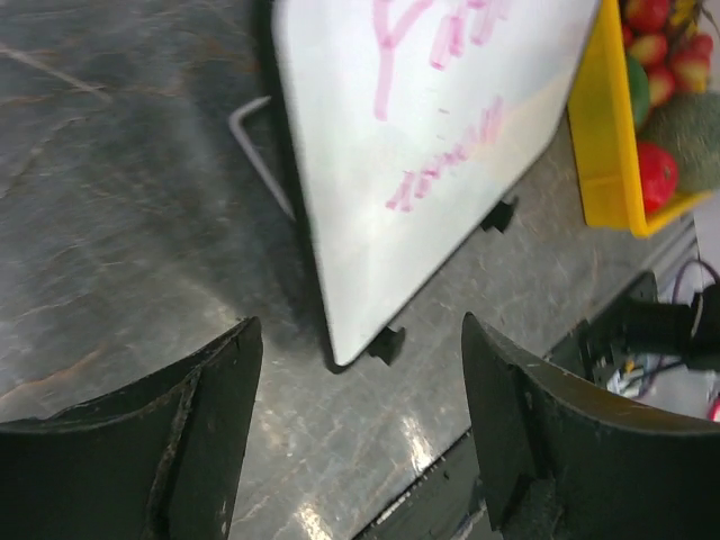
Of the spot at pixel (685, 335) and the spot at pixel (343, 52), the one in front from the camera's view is the spot at pixel (343, 52).
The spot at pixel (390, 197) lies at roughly 195 millimetres from the camera.
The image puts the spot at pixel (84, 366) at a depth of 198 millimetres.
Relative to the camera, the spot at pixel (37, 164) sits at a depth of 188 millimetres.
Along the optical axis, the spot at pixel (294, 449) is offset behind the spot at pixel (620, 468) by 201 millimetres.
